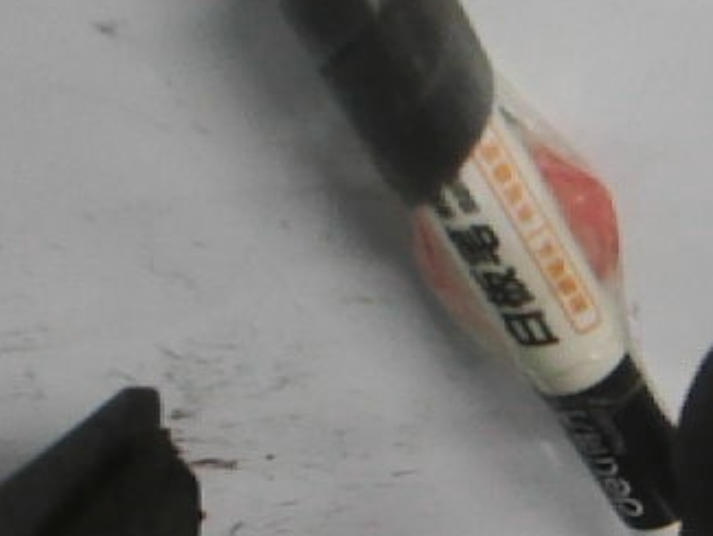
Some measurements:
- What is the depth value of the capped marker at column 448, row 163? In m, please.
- Around 0.132 m
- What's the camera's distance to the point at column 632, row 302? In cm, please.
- Around 17.1 cm
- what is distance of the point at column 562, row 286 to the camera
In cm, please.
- Around 14.2 cm
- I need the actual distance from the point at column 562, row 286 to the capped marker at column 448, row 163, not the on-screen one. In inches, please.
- Around 0.9 in
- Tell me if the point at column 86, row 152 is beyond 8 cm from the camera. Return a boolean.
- True
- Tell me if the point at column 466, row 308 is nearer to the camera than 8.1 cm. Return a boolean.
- False
